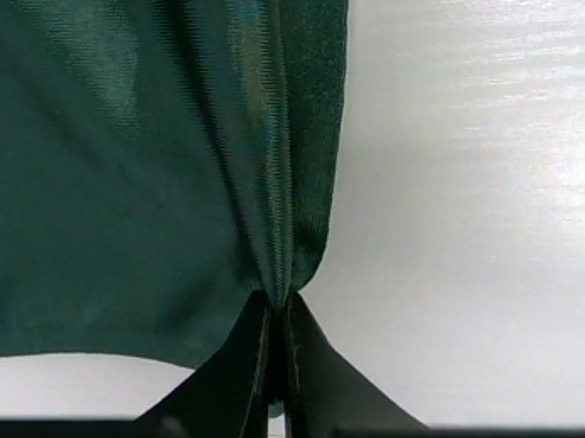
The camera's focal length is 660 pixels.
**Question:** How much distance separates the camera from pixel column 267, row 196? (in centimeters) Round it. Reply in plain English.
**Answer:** The camera sees pixel column 267, row 196 at a depth of 16 centimetres.

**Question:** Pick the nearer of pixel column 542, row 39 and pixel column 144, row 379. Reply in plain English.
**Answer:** Of pixel column 542, row 39 and pixel column 144, row 379, the camera is closer to pixel column 542, row 39.

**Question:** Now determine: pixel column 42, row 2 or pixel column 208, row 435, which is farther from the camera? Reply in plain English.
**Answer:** Of pixel column 42, row 2 and pixel column 208, row 435, the one sitting further away is pixel column 42, row 2.

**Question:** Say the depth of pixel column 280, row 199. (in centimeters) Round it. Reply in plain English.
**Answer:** The camera sees pixel column 280, row 199 at a depth of 16 centimetres.

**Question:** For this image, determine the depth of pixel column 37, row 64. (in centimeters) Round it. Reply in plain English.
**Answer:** From where the picture was taken, pixel column 37, row 64 is about 17 centimetres away.

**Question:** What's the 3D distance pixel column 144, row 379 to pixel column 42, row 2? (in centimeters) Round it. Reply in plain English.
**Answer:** The straight-line distance between pixel column 144, row 379 and pixel column 42, row 2 is 11 centimetres.

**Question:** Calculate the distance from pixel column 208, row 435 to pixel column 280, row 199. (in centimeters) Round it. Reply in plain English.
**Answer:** The vector from pixel column 208, row 435 to pixel column 280, row 199 has a length of 9 centimetres.

